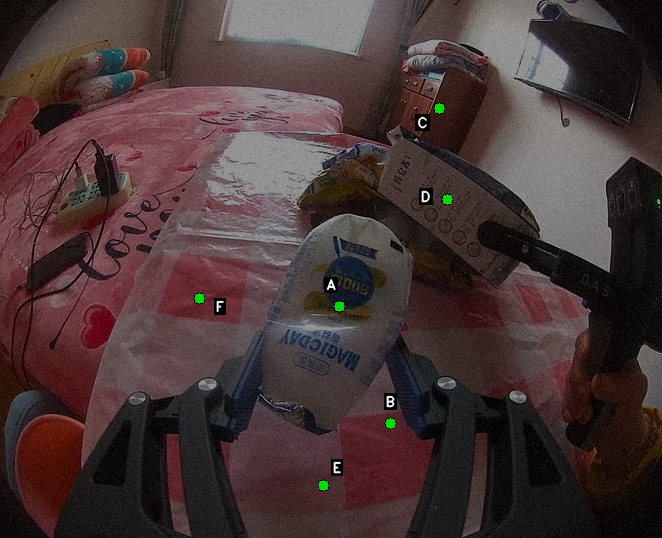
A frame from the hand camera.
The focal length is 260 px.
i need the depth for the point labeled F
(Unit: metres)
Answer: 0.149
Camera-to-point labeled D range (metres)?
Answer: 0.167
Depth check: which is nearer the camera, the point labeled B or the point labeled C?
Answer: point labeled B
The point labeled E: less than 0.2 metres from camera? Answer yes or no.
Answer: Yes.
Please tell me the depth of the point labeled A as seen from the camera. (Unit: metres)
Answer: 0.102
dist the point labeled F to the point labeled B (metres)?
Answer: 0.140
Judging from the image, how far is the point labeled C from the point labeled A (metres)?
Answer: 1.619
